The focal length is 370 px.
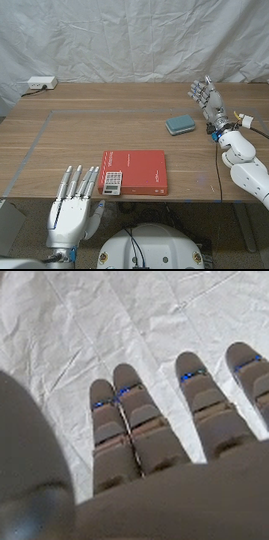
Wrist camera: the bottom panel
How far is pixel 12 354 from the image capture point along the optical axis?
95.0cm

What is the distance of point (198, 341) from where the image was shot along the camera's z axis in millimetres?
942

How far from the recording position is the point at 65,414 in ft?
3.369

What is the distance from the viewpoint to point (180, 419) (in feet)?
3.398

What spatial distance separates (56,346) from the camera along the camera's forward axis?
0.943 meters

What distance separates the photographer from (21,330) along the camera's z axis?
925 mm
